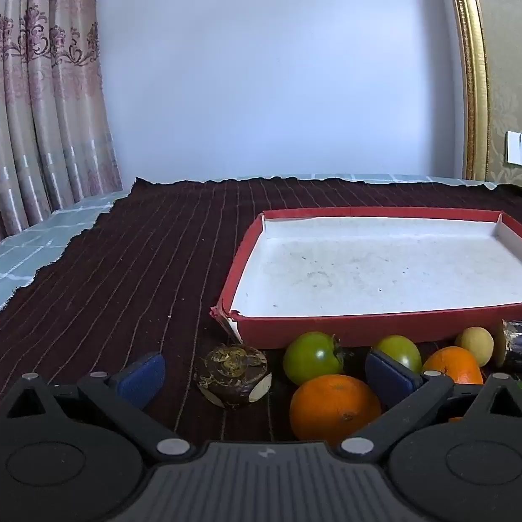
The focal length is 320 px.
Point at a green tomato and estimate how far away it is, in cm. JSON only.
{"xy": [313, 357], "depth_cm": 16.8}
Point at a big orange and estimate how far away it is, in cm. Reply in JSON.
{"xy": [334, 407], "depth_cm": 12.8}
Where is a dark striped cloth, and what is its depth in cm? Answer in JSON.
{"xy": [135, 268], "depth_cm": 33.6}
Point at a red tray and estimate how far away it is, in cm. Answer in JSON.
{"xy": [395, 325], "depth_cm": 18.6}
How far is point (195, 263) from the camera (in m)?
0.33
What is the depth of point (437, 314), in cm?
17.9
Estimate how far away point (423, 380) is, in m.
0.09
